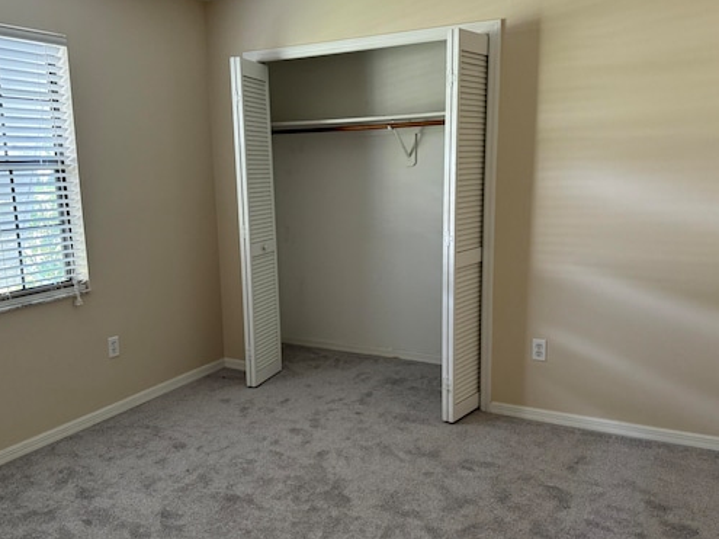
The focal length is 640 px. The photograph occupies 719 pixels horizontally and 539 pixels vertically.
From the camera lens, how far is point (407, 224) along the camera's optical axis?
180 inches

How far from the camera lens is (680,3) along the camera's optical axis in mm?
3013

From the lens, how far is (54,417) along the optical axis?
11.0ft

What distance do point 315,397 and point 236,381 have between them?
646mm

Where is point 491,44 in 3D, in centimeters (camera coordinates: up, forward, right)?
(117, 340, 68)

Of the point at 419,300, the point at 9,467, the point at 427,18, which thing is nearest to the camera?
the point at 9,467

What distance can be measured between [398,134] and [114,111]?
186 cm

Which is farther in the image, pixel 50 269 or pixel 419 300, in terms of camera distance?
pixel 419 300

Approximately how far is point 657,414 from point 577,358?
1.52 feet

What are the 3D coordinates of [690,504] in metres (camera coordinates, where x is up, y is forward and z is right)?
(-0.97, 2.67, 1.36)

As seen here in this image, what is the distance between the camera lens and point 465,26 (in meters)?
3.48

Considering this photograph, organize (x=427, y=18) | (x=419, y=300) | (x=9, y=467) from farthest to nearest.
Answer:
(x=419, y=300)
(x=427, y=18)
(x=9, y=467)

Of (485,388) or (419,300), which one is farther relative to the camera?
(419,300)

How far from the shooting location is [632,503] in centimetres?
269

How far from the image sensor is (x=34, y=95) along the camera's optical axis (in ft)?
10.4

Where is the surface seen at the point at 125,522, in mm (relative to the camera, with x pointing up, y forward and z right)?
(-1025, 2552, -949)

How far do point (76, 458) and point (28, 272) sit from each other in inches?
37.9

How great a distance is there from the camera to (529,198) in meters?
3.44

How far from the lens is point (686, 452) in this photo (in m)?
3.16

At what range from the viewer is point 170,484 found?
2863mm

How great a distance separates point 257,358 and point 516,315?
5.36 feet

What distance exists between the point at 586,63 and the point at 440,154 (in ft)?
4.24

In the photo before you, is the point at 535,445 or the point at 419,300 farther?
the point at 419,300
